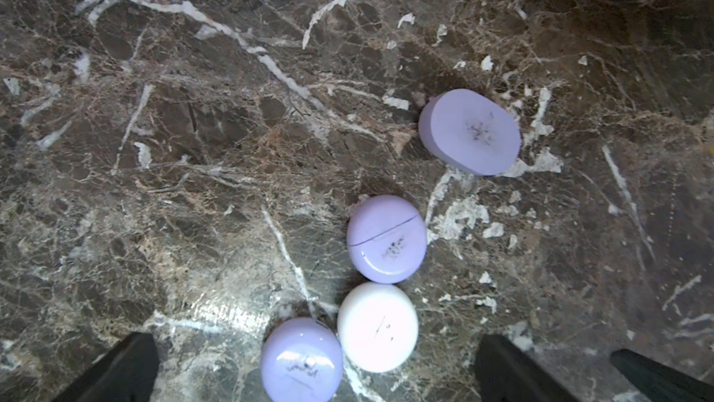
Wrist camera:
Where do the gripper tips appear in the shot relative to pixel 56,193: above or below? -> In the shot, the gripper tips are below pixel 56,193.
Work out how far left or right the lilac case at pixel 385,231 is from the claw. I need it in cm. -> Best guess: 4.1 cm right.
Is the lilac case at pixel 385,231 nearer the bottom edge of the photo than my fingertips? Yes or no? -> No.
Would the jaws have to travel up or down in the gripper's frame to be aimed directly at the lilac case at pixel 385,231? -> Go down.
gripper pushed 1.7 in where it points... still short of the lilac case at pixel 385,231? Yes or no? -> yes
